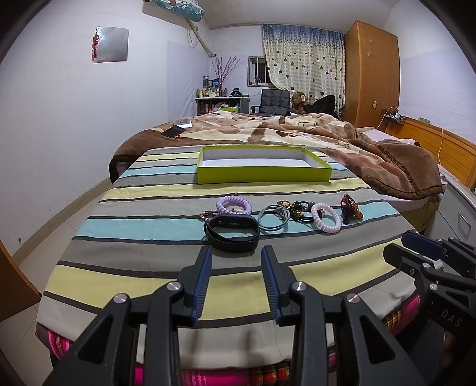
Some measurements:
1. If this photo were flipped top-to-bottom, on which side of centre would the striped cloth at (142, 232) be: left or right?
left
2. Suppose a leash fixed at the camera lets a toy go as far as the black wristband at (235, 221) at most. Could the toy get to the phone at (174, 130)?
no
